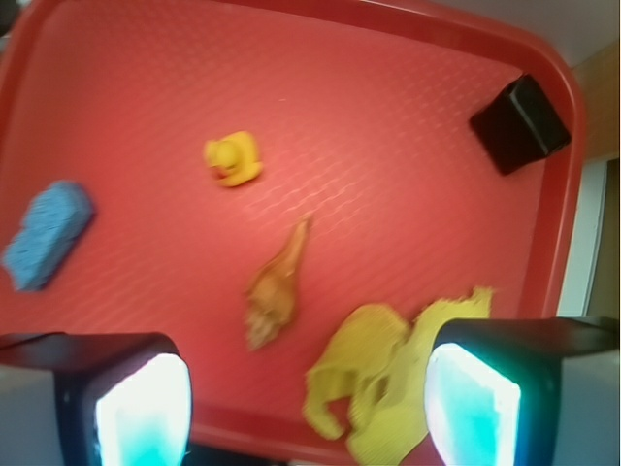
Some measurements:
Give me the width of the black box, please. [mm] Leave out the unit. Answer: 47
